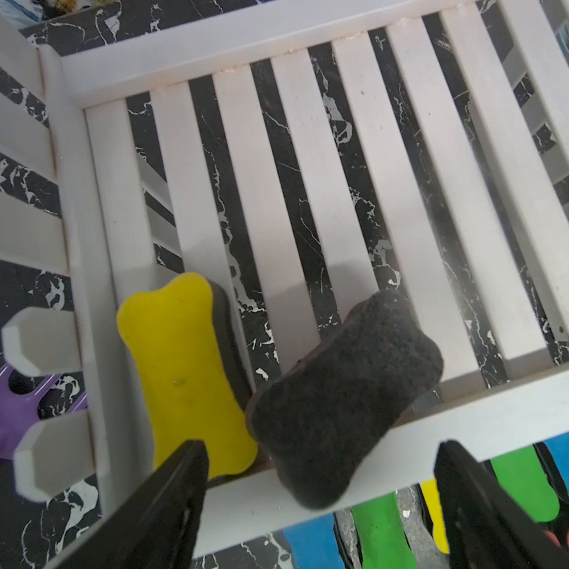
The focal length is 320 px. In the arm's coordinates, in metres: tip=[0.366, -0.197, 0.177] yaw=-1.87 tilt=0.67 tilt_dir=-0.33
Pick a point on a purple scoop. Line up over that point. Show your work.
Purple scoop: at (2, 418)
Where the gripper would land: (323, 449)
Error right in the image ≈ -0.245 m
Error up in the image ≈ -0.019 m, ignoring height (the point only appears above the landing spot because of the viewpoint)
Image right, in the arm's axes = (cos(yaw), sin(yaw)) = (cos(-1.87), sin(-1.87)) = (-0.295, -0.956)
Image up, in the arm's axes = (-sin(yaw), cos(yaw)) = (0.956, -0.295)
Move = error right × image right + error up × image up = -0.245 × (-0.295, -0.956) + (-0.019) × (0.956, -0.295) = (0.054, 0.240) m
New position = tip + move = (0.366, -0.197) + (0.054, 0.240) = (0.420, 0.043) m
Length of the move = √(0.054² + 0.240²) = 0.246 m
Already lined up (within 0.02 m)? 0.246 ≥ 0.02, so no
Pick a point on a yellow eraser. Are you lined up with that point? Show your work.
Yellow eraser: at (182, 375)
Where the gripper would land: (323, 449)
Error right in the image ≈ -0.050 m
Error up in the image ≈ 0.021 m
Image right, in the arm's axes = (cos(yaw), sin(yaw)) = (cos(-1.87), sin(-1.87)) = (-0.295, -0.956)
Image up, in the arm's axes = (-sin(yaw), cos(yaw)) = (0.956, -0.295)
Move = error right × image right + error up × image up = -0.050 × (-0.295, -0.956) + 0.021 × (0.956, -0.295) = (0.035, 0.042) m
New position = tip + move = (0.366, -0.197) + (0.035, 0.042) = (0.401, -0.155) m
Length of the move = √(0.035² + 0.042²) = 0.055 m
Lined up (within 0.02 m)? 0.055 ≥ 0.02, so no
